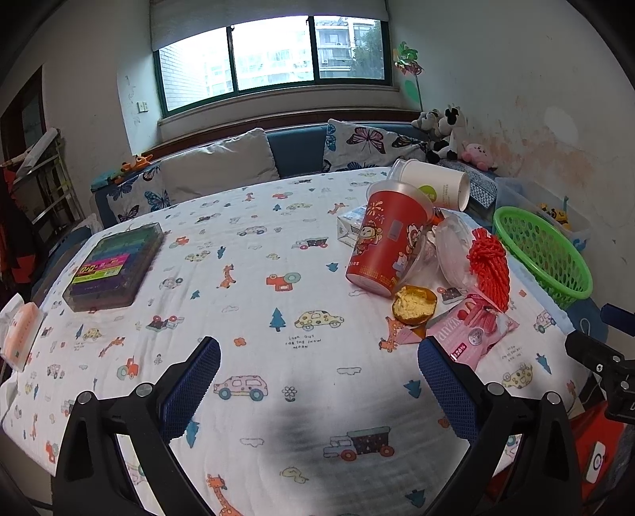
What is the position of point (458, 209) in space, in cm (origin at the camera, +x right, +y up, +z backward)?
(18.1, 7.7, -26.7)

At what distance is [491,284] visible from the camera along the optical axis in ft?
0.822

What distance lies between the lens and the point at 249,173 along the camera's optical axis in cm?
112.3

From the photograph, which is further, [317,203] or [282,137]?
[282,137]

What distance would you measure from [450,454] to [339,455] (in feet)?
0.312

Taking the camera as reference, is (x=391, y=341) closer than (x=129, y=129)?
Yes

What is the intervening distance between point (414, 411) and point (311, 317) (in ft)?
0.489

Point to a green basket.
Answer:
(546,254)

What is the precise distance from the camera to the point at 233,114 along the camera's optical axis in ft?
5.169

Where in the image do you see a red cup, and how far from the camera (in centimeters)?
(383,242), 24.7 centimeters

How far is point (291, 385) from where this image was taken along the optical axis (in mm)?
208

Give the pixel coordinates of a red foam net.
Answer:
(490, 268)

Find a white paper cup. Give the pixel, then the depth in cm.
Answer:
[435,187], 26.8 cm

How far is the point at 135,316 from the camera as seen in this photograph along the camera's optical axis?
28.8 centimetres

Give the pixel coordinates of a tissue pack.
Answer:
(20, 335)

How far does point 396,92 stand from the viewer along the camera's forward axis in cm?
165.4

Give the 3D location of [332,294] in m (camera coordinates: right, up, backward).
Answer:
(0.019, -0.029, -0.294)

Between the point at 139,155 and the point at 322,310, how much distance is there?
5.749 feet

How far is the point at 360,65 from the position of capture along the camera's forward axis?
158.3cm

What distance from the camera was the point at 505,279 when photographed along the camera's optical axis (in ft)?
0.782

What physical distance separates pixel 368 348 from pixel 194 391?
7.26 inches

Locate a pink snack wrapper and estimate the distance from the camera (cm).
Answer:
[474, 332], 18.9 cm

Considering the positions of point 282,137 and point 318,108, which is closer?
point 282,137
